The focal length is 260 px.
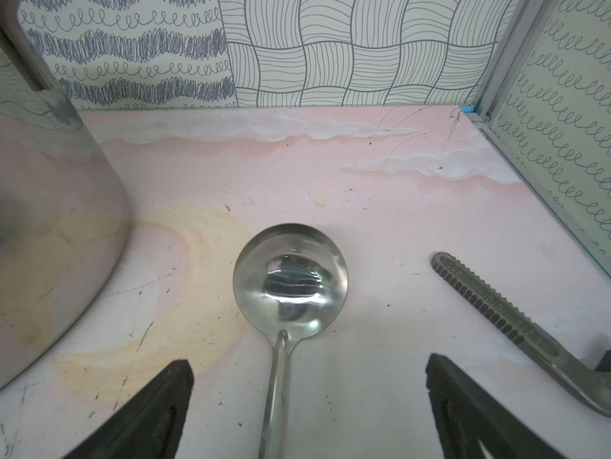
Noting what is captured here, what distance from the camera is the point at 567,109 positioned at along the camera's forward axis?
302 mm

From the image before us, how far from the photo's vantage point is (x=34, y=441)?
0.456 feet

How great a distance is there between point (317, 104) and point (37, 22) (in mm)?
375

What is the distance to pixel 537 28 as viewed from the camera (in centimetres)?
32.5

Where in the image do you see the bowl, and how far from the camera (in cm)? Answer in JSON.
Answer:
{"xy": [291, 280], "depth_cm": 16.6}

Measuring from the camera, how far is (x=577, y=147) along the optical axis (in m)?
0.29

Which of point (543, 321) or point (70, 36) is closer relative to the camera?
point (543, 321)

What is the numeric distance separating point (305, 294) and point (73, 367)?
15.0 centimetres

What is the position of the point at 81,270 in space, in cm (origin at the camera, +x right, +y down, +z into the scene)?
(-15.1, 2.5, 17.3)

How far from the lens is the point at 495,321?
0.17 metres

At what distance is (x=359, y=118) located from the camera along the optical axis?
354 mm

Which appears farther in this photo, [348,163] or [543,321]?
[348,163]

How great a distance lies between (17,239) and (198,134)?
8.82 inches

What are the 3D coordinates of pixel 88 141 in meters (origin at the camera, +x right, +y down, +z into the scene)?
(-0.161, -0.061, 0.189)

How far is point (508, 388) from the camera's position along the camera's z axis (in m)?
0.16

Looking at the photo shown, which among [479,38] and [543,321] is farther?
[479,38]

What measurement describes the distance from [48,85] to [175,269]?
13.3 cm

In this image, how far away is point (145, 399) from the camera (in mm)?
74
